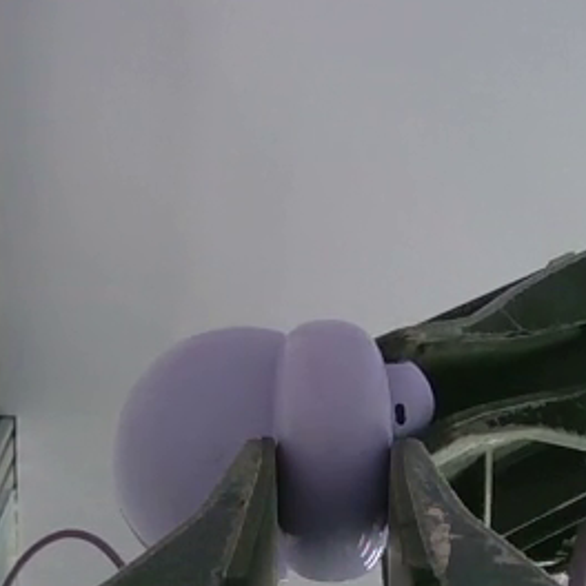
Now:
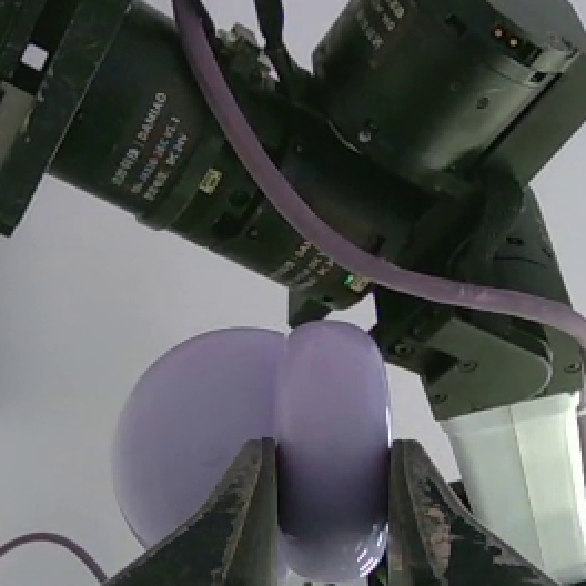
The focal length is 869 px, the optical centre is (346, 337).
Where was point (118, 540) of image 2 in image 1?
hidden
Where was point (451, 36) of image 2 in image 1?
moved
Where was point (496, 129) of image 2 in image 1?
moved
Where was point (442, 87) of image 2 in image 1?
moved
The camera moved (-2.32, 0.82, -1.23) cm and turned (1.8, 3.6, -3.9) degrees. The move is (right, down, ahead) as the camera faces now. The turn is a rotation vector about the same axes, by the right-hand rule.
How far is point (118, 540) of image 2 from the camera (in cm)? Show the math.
Same point in image 1: hidden, so can't triangulate
Depth ≈ 89.8 cm
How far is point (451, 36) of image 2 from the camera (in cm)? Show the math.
Same point in image 1: it moved, so can't triangulate
Depth ≈ 21.8 cm
